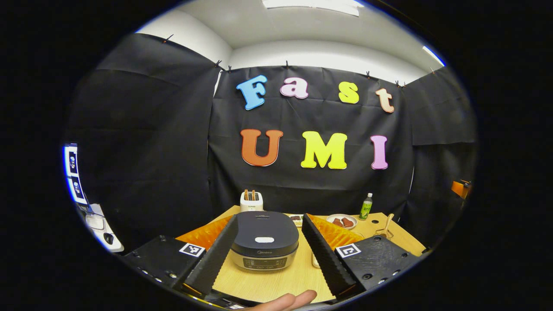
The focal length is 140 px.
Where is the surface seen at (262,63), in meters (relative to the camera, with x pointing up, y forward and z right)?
(1.123, 1.142, -0.138)

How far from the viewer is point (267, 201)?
100.5 centimetres

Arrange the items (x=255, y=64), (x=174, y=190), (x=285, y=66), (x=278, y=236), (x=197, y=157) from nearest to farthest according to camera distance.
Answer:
(x=278, y=236)
(x=174, y=190)
(x=197, y=157)
(x=285, y=66)
(x=255, y=64)

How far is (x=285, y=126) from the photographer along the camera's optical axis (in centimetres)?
101.7

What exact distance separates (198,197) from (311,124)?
109.0 centimetres

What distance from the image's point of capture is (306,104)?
1000 millimetres

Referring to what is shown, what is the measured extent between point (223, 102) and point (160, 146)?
26.04 inches

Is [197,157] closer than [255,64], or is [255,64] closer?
[197,157]

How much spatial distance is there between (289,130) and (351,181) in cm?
65.3

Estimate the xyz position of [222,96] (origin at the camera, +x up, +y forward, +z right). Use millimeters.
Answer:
(600, 1036, -466)

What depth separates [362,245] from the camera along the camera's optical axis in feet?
0.201

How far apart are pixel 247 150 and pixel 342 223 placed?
2.884 ft

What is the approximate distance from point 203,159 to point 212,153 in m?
0.095

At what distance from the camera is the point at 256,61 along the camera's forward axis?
3.812 ft

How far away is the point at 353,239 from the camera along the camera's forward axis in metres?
0.078

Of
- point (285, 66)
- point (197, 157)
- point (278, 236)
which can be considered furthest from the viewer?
point (285, 66)

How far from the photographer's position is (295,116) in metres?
1.013

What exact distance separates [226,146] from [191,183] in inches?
16.83

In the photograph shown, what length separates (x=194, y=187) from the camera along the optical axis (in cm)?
88.6

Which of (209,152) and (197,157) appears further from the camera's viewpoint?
(209,152)

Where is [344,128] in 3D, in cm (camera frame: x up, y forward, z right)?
(24.8, 96.6, 53.5)

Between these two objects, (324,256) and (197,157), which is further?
(197,157)

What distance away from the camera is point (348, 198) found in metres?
0.926
